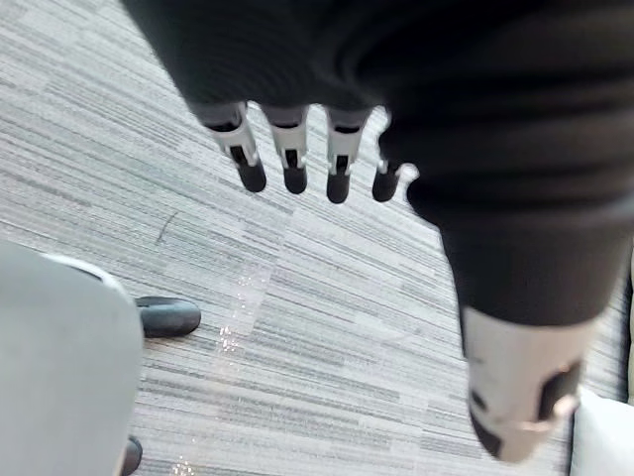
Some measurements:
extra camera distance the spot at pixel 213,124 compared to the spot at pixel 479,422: 25 millimeters
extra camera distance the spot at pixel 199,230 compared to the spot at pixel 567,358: 514 millimeters
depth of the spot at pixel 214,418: 545 millimeters
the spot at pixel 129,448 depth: 476 millimeters
